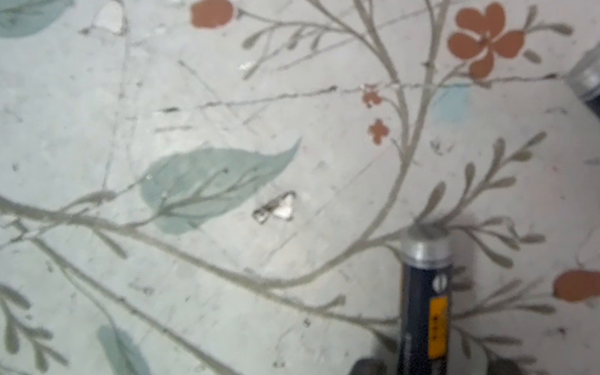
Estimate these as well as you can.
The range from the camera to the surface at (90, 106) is 4.2 inches.
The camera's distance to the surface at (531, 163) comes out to 3.3 inches.
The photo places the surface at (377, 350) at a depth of 4.0 inches.
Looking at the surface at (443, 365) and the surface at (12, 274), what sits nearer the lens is the surface at (443, 365).
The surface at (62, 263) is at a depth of 4.6 inches.
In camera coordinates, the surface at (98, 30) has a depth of 4.1 inches.
